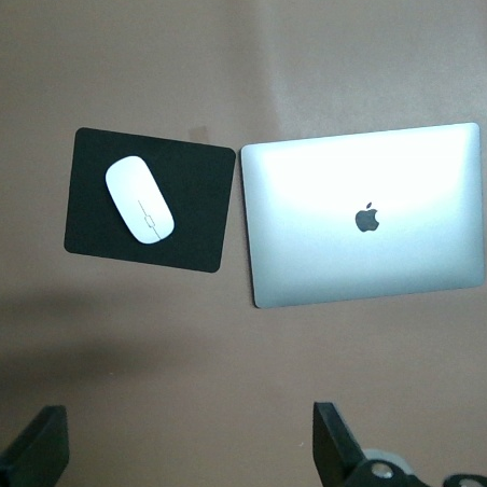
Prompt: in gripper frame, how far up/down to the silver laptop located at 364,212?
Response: The gripper should go 8.4 cm up.

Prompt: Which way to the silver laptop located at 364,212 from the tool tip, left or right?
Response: right

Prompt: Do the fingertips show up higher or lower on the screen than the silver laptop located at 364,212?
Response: In the photo, the fingertips appear lower than the silver laptop located at 364,212.

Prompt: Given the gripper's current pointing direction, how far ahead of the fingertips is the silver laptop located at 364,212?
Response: Close to 38.0 cm.

